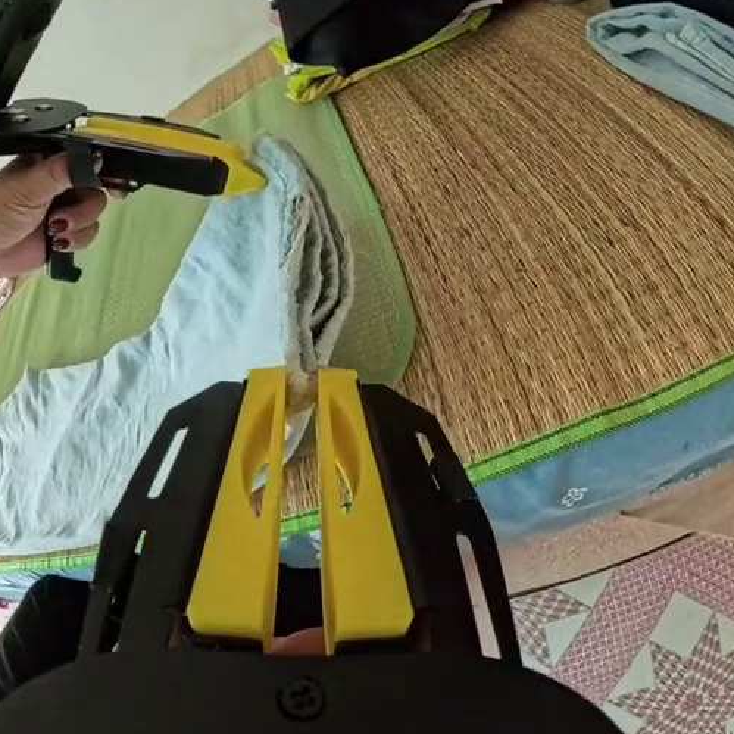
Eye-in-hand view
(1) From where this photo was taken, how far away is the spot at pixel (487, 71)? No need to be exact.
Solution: 43 cm
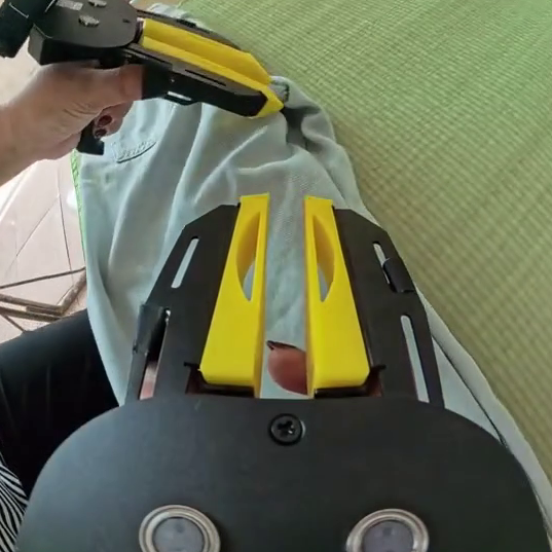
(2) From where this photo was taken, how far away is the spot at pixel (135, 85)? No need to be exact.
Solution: 12 cm
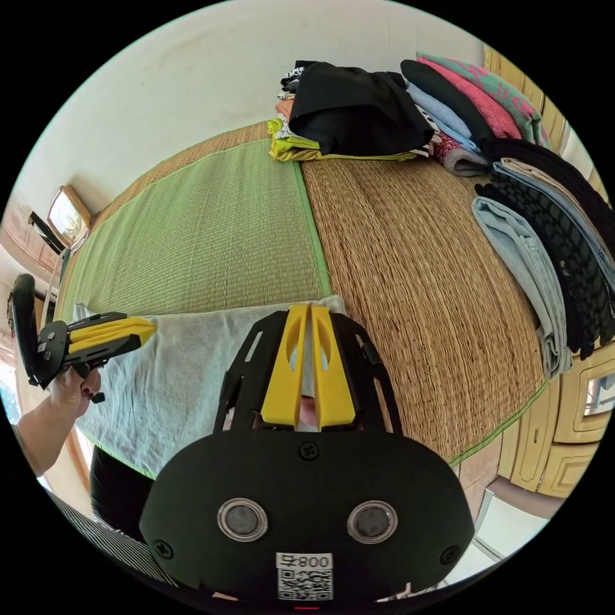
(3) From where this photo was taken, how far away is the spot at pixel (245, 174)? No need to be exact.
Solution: 31 cm
